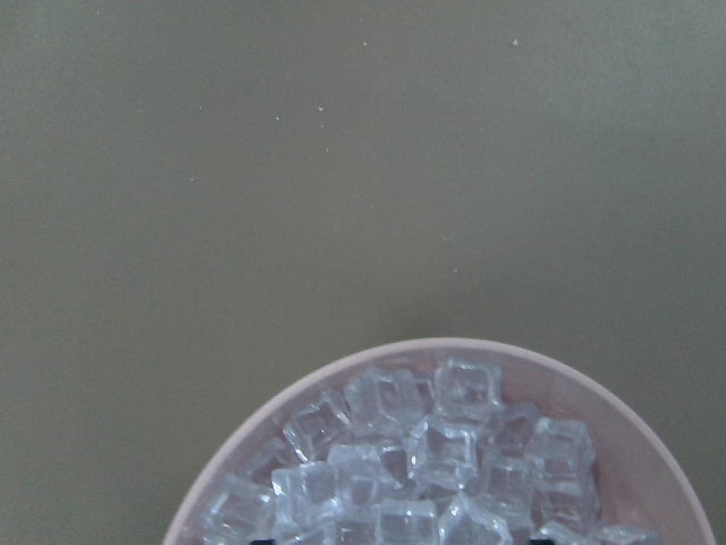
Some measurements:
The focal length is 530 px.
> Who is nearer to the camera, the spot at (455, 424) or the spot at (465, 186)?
the spot at (455, 424)
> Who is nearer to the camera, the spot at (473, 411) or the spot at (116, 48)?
the spot at (473, 411)
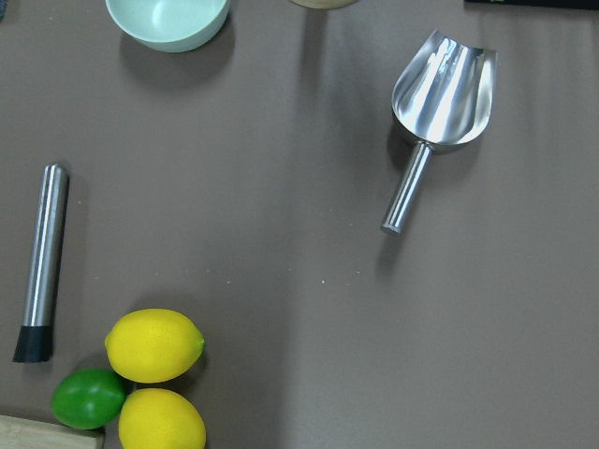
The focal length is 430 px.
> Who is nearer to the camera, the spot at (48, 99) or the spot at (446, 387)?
the spot at (446, 387)
